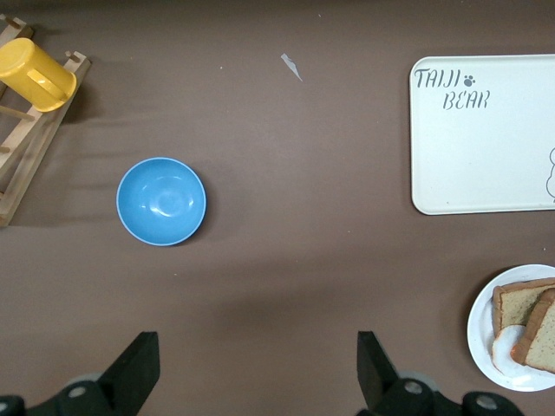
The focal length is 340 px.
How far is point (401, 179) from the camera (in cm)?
57.0
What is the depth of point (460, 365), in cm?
59.1
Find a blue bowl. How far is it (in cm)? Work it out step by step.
Position in the image: (161, 200)
Edges: (116, 201), (206, 201)
Apparent size = 206 − 116 = 90 px
Physical size ≈ 13.5 cm
Depth = focal length × physical size / apparent size = 340 × 13.5 / 90 = 51.0 cm
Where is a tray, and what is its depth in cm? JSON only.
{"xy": [485, 135], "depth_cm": 57.0}
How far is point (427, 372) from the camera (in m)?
0.588
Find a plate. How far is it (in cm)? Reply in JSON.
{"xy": [481, 334], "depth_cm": 56.8}
